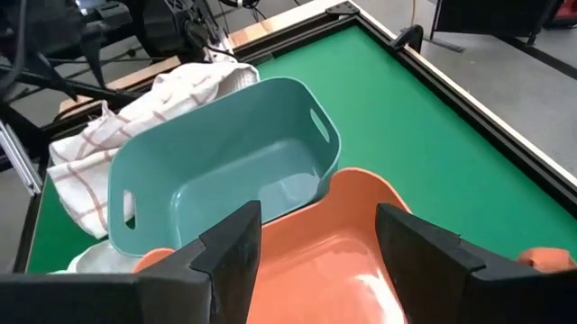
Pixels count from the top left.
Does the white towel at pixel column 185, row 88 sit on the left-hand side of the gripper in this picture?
Yes
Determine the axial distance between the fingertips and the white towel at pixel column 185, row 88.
About 15.2 in along the axis.
